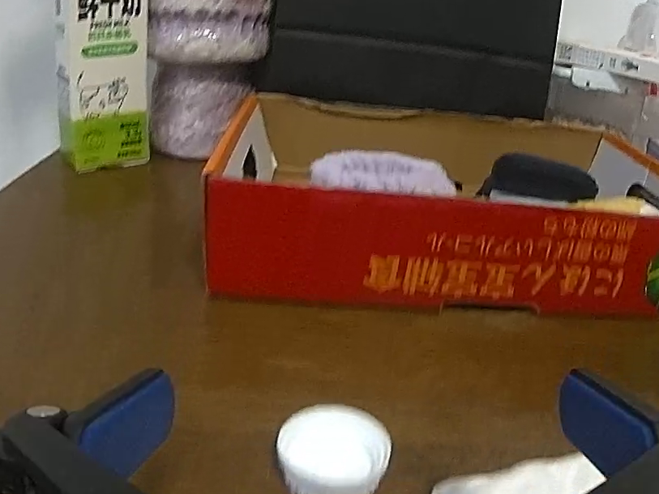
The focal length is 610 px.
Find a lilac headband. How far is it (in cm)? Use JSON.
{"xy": [381, 172], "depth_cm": 37.9}
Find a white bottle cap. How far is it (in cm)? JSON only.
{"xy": [335, 451], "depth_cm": 20.7}
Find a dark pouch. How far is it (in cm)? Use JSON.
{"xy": [541, 175], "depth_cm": 38.0}
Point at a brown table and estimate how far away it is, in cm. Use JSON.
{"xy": [45, 317], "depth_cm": 28.6}
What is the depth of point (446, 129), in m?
0.525
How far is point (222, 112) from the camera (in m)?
0.541
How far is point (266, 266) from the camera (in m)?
0.318
